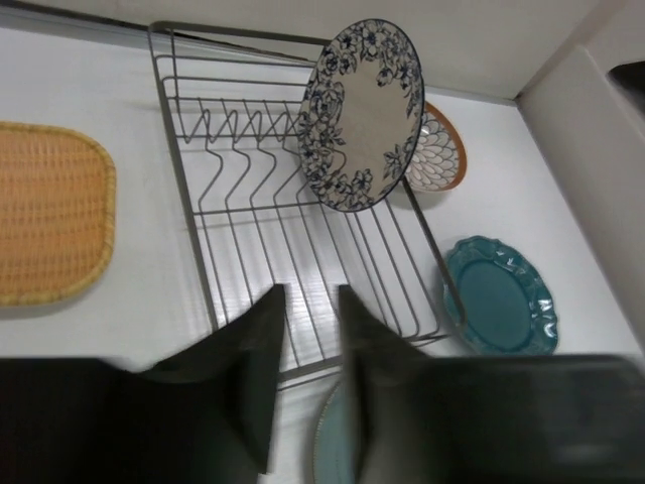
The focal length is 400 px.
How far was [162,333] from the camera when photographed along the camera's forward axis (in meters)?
0.387

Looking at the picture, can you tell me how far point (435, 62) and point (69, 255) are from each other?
2.256ft

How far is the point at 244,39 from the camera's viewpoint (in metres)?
0.608

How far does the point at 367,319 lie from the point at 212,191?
410 millimetres

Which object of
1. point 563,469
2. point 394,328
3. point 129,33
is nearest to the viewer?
point 563,469

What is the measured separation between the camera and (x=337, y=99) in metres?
0.481

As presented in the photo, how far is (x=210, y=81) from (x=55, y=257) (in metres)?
0.319

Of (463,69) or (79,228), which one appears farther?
(463,69)

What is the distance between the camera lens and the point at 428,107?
66.4cm

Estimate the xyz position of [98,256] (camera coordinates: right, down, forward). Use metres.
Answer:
(-0.218, 0.008, 0.375)

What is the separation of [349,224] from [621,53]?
24.81 inches

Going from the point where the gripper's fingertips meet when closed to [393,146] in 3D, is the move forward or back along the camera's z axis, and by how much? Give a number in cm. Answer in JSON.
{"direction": "forward", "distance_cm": 27.2}

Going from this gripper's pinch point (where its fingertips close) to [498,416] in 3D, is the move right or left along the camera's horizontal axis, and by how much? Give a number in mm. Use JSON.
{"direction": "right", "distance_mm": 20}

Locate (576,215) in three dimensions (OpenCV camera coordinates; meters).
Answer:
(0.500, -0.065, 0.777)

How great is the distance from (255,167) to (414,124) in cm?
21.9

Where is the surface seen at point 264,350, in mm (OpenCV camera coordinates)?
(-16, 27, 103)

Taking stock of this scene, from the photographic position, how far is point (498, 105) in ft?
2.701

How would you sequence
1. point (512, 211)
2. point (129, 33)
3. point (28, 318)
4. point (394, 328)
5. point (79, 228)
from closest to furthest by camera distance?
point (28, 318) → point (79, 228) → point (394, 328) → point (129, 33) → point (512, 211)

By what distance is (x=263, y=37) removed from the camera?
0.606 m

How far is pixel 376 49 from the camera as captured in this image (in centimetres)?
42.5

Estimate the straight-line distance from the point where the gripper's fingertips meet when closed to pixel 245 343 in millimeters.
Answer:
63

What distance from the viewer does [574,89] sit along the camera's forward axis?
790mm

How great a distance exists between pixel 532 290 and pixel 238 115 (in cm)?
50.4

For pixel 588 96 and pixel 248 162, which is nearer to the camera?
pixel 248 162

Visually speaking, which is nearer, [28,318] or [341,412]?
[28,318]

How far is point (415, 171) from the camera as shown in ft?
2.057

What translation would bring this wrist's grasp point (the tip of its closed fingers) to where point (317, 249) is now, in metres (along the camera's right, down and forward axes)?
(-0.003, -0.014, 0.348)
